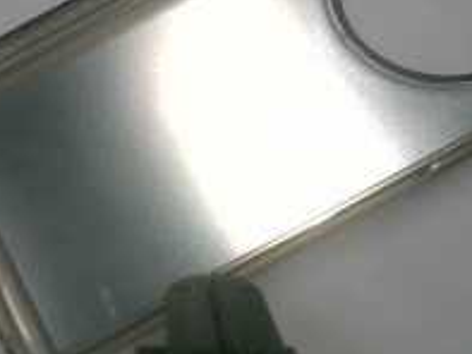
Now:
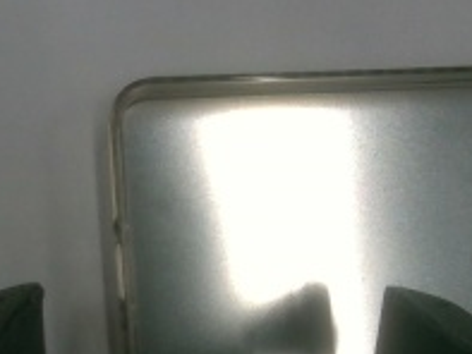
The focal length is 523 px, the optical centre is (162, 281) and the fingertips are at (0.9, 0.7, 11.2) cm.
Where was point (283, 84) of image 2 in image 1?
[41, 32]
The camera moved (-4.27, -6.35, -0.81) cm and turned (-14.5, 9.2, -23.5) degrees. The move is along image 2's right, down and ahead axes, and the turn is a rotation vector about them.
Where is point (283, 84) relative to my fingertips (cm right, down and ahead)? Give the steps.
Same point in image 1: (41, 32)
Lens distortion: small
With the camera's turn undone = (41, 32) rotated by (14.5, -9.2, 23.5) degrees = (87, -225)
Disparity in y = -225 - 84 = -309 px
Pixels from centre = -225 - 281 = -506 px
Depth = (focal length * move down - pixels from centre * move ahead) / disparity = (523 * (-6.35) - (-506) * (-0.81)) / (-309) = (-3321.05 - 409.86) / (-309) = -3730.91 / (-309) = 12.1 cm
Right of the camera = (x - centre x) * depth / focal length = (283 - 162) * 12.1 / 523 = 2.8 cm
Down from the camera = (y - centre y) * depth / focal length = (84 - 281) * 12.1 / 523 = -4.6 cm
From the fingertips = (right, down, depth) - fingertips = (2.8, -4.6, 12.1) - (0.9, 0.7, 11.2) = (1.9, -5.3, 0.9) cm
Would the fingertips close on that exact spot? no
